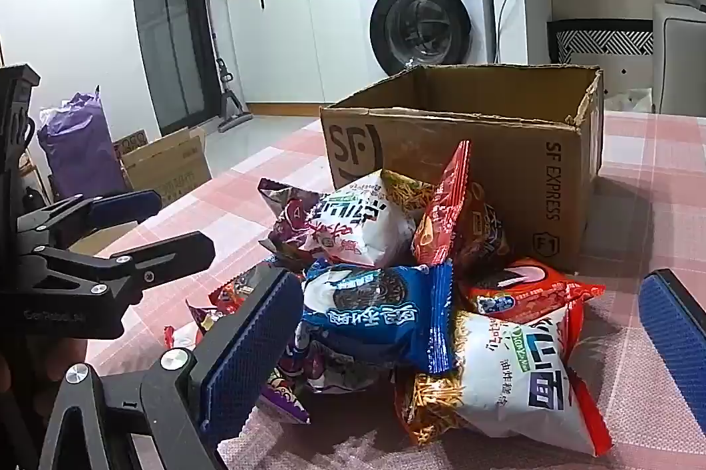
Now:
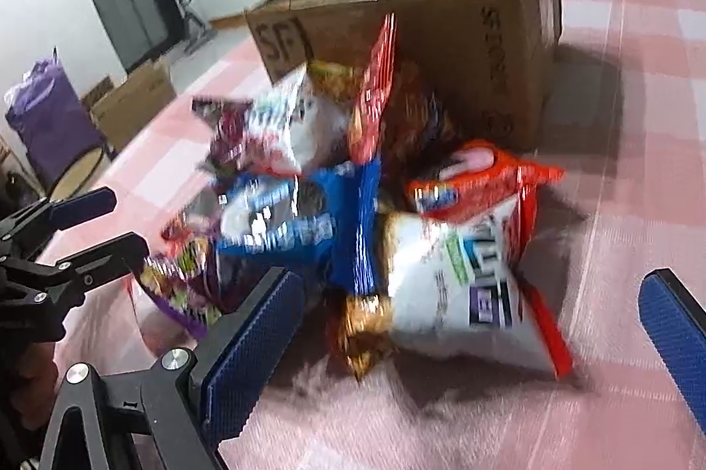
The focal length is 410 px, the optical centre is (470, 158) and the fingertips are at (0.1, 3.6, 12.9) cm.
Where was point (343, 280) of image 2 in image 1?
[417, 359]
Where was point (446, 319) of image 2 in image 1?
[509, 399]
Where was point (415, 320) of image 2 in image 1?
[482, 397]
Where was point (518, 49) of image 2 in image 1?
[574, 181]
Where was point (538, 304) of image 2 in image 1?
[583, 394]
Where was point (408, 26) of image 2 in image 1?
[479, 151]
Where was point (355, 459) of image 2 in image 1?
out of view
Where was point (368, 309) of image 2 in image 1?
[439, 385]
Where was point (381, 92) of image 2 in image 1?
[454, 206]
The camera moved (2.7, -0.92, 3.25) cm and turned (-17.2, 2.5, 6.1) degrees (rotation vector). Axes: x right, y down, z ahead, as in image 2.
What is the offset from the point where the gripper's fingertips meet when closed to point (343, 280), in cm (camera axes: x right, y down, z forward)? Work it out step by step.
In image 1: (417, 359)
Lens distortion: too large to triangulate
Depth by eye ≈ 15.4 cm
Right of the camera ≈ -5.1 cm
Down from the camera ≈ 4.9 cm
Offset = (right, down, depth) - fingertips = (-5.1, 4.9, 15.4) - (0.1, 3.6, 12.9) = (-5.2, 1.3, 2.5) cm
Between the fingers? no
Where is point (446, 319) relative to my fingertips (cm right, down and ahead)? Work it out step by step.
In image 1: (509, 399)
Lens distortion: too large to triangulate
Depth by eye ≈ 14.6 cm
Right of the camera ≈ -0.9 cm
Down from the camera ≈ 6.1 cm
Offset = (right, down, depth) - fingertips = (-0.9, 6.1, 14.6) - (0.1, 3.6, 12.9) = (-1.0, 2.5, 1.7) cm
Between the fingers? no
